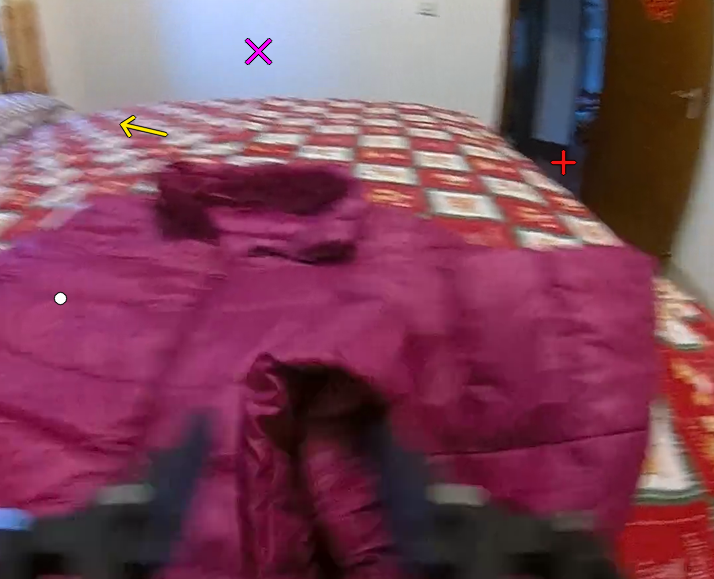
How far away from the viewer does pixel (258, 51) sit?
185.1 centimeters.

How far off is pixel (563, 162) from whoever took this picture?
371.6 centimeters.

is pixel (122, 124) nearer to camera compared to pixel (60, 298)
No.

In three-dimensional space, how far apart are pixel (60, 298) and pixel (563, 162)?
444.3 centimeters.

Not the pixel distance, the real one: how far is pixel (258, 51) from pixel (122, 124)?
118.8 centimeters.

